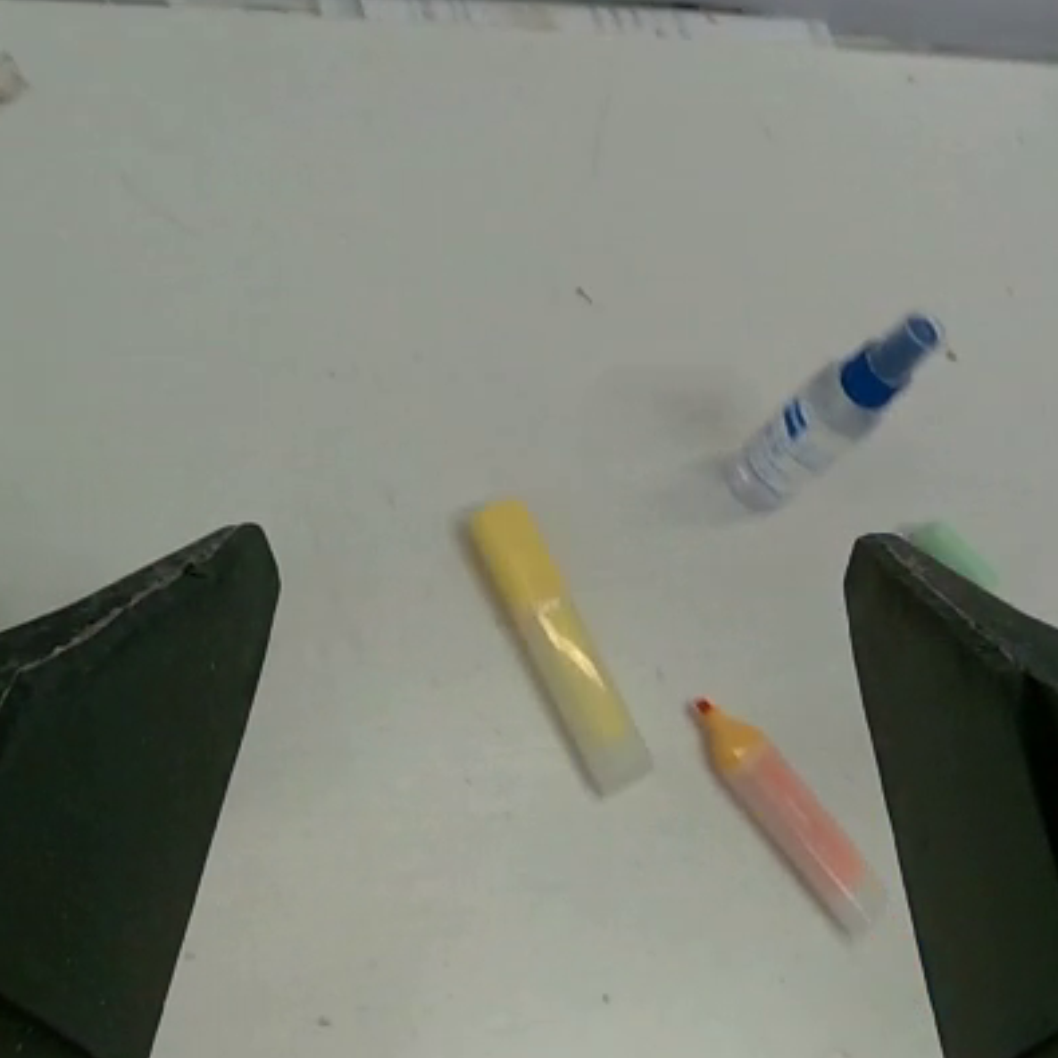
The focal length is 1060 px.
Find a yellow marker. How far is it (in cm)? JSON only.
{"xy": [510, 545], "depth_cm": 40.6}
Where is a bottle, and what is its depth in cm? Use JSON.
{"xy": [831, 413], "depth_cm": 40.6}
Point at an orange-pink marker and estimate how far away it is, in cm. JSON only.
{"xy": [753, 767], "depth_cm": 40.4}
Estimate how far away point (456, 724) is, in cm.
38.4
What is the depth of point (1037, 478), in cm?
53.8
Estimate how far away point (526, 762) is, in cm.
38.7
